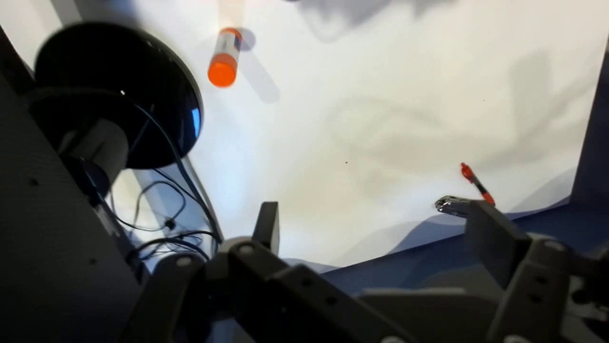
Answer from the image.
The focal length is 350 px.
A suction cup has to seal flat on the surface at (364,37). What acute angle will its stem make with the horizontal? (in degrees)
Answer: Approximately 90°
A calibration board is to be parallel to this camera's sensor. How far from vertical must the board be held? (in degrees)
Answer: Approximately 49°
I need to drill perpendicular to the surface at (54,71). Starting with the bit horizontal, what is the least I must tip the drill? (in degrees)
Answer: Approximately 83°
